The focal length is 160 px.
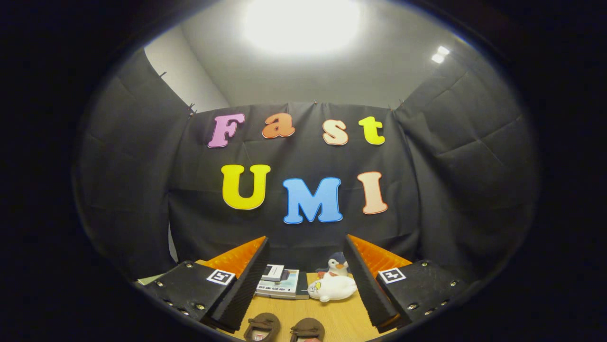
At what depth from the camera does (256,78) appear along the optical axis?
1.907 meters

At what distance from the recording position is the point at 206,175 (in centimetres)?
89.7

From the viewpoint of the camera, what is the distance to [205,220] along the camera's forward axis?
2.668 ft

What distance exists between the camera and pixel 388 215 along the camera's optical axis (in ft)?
2.871

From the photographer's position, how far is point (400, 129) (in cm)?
100.0

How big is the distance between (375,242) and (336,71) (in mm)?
2448

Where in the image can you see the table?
(341,318)

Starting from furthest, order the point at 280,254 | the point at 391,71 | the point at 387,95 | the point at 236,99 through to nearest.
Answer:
the point at 236,99 > the point at 387,95 > the point at 391,71 > the point at 280,254

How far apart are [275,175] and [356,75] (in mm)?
2162

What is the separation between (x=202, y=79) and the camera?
149.5 centimetres

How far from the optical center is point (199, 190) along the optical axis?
33.86 inches

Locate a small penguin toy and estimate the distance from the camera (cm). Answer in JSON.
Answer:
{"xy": [337, 266], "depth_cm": 53.2}

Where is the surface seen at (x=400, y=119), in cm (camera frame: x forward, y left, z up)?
(99.5, -72.7, 52.1)

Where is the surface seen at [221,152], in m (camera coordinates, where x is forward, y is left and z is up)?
(0.956, 0.604, 0.195)

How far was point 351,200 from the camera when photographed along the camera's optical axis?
91.3 cm

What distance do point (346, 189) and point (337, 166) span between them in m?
0.173

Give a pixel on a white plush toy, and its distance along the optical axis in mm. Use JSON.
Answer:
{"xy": [332, 287], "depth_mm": 414}

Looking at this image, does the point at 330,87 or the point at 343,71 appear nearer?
the point at 343,71

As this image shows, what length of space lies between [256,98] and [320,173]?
2.347 m

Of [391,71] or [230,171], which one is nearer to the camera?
[230,171]
